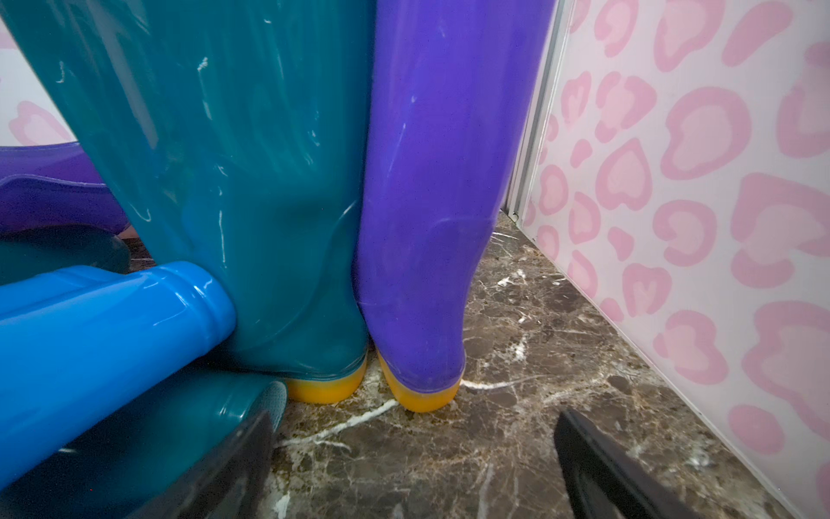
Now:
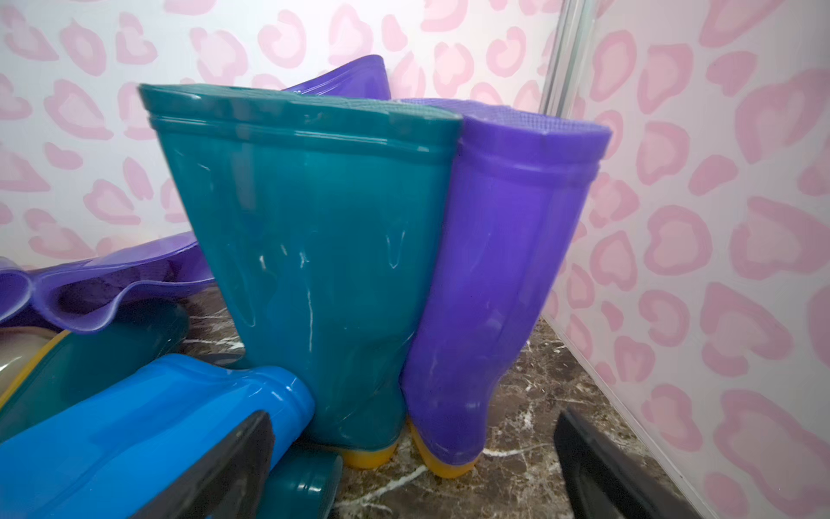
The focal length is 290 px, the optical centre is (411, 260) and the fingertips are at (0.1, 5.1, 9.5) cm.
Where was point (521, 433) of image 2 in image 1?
[512, 364]
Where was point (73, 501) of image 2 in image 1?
out of view
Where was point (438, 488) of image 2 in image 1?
[409, 424]
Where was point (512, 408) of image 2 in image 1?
[502, 339]
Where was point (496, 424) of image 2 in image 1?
[482, 357]
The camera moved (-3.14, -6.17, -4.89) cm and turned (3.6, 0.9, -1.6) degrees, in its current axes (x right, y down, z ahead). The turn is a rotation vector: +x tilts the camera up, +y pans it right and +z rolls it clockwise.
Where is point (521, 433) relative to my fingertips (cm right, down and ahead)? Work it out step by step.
Match in image 1: (512, 364)
Lens distortion: small, but non-square pixels can throw off triangulation
Depth: about 29.5 cm
Right of the camera: about 11.2 cm
Down from the camera: about 16.3 cm
Offset = (right, down, depth) - fingertips = (11.2, 16.3, 29.5) - (0.1, 5.1, 9.5) = (11.1, 11.2, 20.0) cm
Between the fingers? no
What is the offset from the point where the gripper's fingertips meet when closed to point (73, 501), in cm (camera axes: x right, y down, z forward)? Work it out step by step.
Match in image 1: out of view, so can't triangulate
Depth: about 14.1 cm
Right of the camera: about -16.5 cm
Down from the camera: about 11.0 cm
Offset = (right, down, depth) - fingertips = (-16.5, 11.0, 14.1) - (0.1, 5.1, 9.5) = (-16.6, 5.9, 4.6) cm
Between the fingers? no
